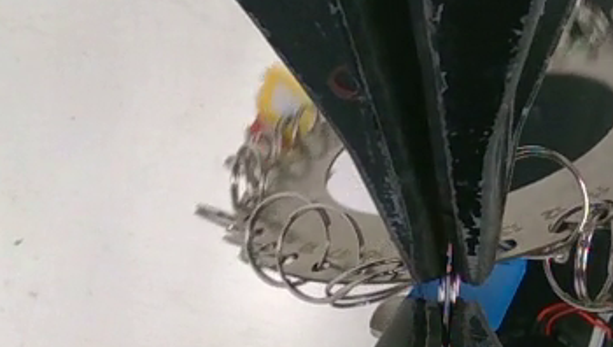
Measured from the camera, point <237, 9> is 0.414 m away.
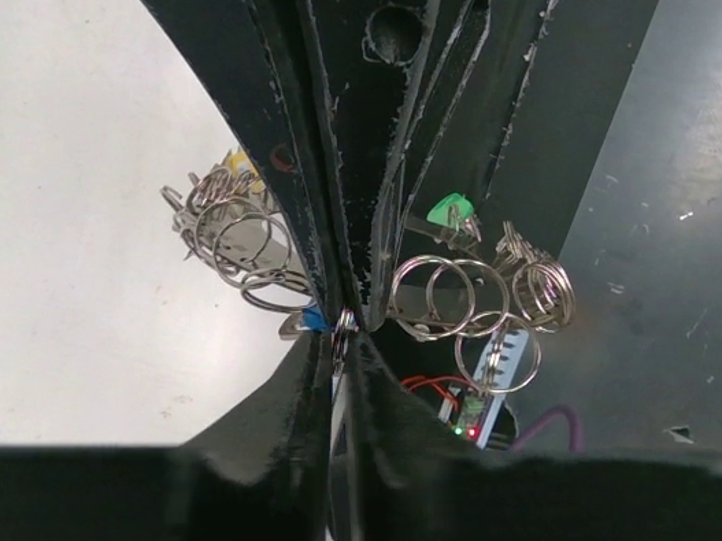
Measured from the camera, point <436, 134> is 0.135 m away.
